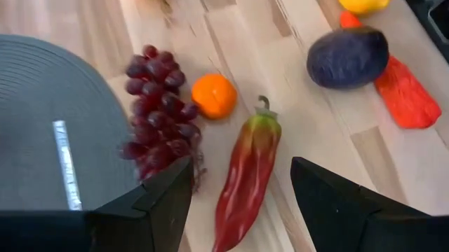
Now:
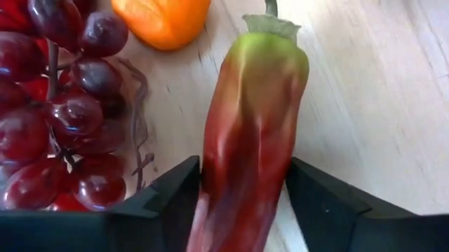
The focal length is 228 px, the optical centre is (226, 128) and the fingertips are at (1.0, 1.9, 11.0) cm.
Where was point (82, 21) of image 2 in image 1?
[181, 106]
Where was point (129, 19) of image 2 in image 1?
[200, 105]
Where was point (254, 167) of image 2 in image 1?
[255, 174]
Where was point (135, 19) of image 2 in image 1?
[203, 104]
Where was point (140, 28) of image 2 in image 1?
[204, 108]
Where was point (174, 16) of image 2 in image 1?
[221, 105]
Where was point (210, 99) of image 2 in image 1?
[234, 142]
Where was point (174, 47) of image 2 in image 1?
[217, 117]
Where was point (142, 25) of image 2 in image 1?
[205, 107]
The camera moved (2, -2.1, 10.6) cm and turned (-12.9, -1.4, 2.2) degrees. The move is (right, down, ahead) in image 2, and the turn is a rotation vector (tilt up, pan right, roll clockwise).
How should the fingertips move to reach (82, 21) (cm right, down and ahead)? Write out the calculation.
Same point in image 1: (181, 106)
Lens distortion: small
Without the rotation = (181, 106) rotated by (12.9, 1.4, -2.2) degrees = (183, 54)
Disparity in x = 183 − 82 = 101 px
Pixels from centre = 183 − 226 = -43 px
Depth = (focal length × move right − pixels from centre × move ahead) / disparity = (228 × 2 − (-43) × 10.6) / 101 = (456 − (-455.8)) / 101 = 911.8 / 101 = 9.0 cm
Right of the camera = (x − centre x) × depth / focal length = (82 − 226) × 9.0 / 228 = -5.7 cm
Down from the camera = (y − centre y) × depth / focal length = (21 − 128) × 9.0 / 228 = -4.2 cm
Offset = (right, down, depth) − fingertips = (-5.7, -4.2, 9.0) − (1.0, 1.9, 11.0) = (-6.7, -6.1, -2.0) cm
Would closing now pinch that exact spot? no
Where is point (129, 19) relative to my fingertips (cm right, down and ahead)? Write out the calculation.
Same point in image 1: (200, 105)
Lens distortion: small
Without the rotation = (200, 105) rotated by (12.9, 1.4, -2.2) degrees = (203, 52)
Disparity in x = 203 − 129 = 74 px
Pixels from centre = 203 − 226 = -23 px
Depth = (focal length × move right − pixels from centre × move ahead) / disparity = (228 × 2 − (-23) × 10.6) / 74 = (456 − (-243.8)) / 74 = 699.8 / 74 = 9.5 cm
Right of the camera = (x − centre x) × depth / focal length = (129 − 226) × 9.5 / 228 = -4.0 cm
Down from the camera = (y − centre y) × depth / focal length = (19 − 128) × 9.5 / 228 = -4.5 cm
Offset = (right, down, depth) − fingertips = (-4.0, -4.5, 9.5) − (1.0, 1.9, 11.0) = (-5.0, -6.4, -1.5) cm
Would closing now pinch that exact spot? no
